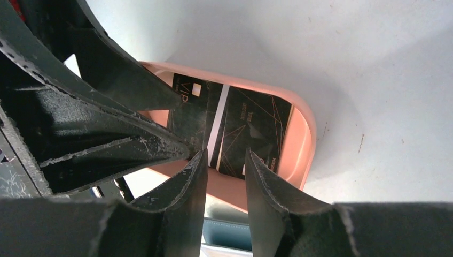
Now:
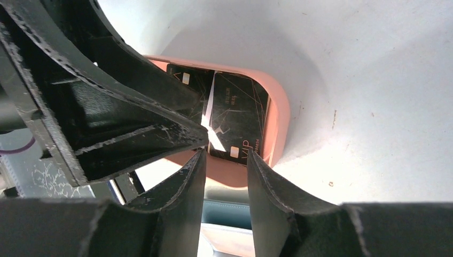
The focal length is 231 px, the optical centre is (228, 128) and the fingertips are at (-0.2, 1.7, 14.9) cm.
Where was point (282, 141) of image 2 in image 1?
[304, 163]
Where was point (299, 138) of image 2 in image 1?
[321, 160]
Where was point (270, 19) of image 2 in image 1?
[299, 35]
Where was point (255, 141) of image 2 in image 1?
[271, 159]
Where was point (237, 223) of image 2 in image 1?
[241, 244]
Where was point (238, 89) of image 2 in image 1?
[256, 105]
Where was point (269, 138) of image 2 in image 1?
[289, 158]
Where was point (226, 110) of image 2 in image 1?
[241, 126]
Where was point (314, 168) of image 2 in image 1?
[335, 191]
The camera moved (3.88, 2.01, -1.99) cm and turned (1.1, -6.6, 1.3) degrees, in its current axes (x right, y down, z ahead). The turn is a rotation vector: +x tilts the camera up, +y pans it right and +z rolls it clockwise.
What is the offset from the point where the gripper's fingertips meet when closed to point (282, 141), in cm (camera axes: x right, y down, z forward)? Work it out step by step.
In image 1: (304, 163)
Lens distortion: small
Corrected for the turn = (304, 163) rotated by (-1.1, 6.6, -1.3) degrees = (336, 167)
Shift in x = 336 − 282 = 54 px
Pixels from centre = 336 − 228 = 108 px
Depth = (focal length × move right − pixels from centre × move ahead) / shift = (231 × 3.88 − 108 × (-1.99)) / 54 = (896.28 − (-214.92)) / 54 = 1111.2 / 54 = 20.6 cm
Right of the camera = (x − centre x) × depth / focal length = (282 − 228) × 20.6 / 231 = 4.8 cm
Down from the camera = (y − centre y) × depth / focal length = (141 − 128) × 20.6 / 231 = 1.2 cm
From the fingertips = (right, down, depth) − fingertips = (4.8, 1.2, 20.6) − (-0.2, 1.7, 14.9) = (5.0, -0.5, 5.7) cm
Would closing now pinch that exact spot? no
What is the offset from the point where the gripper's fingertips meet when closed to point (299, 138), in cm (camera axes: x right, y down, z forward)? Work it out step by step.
In image 1: (321, 160)
Lens distortion: small
Corrected for the turn = (321, 160) rotated by (-1.1, 6.6, -1.3) degrees = (355, 164)
Shift in x = 355 − 299 = 56 px
Pixels from centre = 355 − 228 = 127 px
Depth = (focal length × move right − pixels from centre × move ahead) / shift = (231 × 3.88 − 127 × (-1.99)) / 56 = (896.28 − (-252.73)) / 56 = 1149.01 / 56 = 20.5 cm
Right of the camera = (x − centre x) × depth / focal length = (299 − 228) × 20.5 / 231 = 6.3 cm
Down from the camera = (y − centre y) × depth / focal length = (138 − 128) × 20.5 / 231 = 0.9 cm
From the fingertips = (right, down, depth) − fingertips = (6.3, 0.9, 20.5) − (-0.2, 1.7, 14.9) = (6.5, -0.8, 5.6) cm
Would closing now pinch that exact spot? no
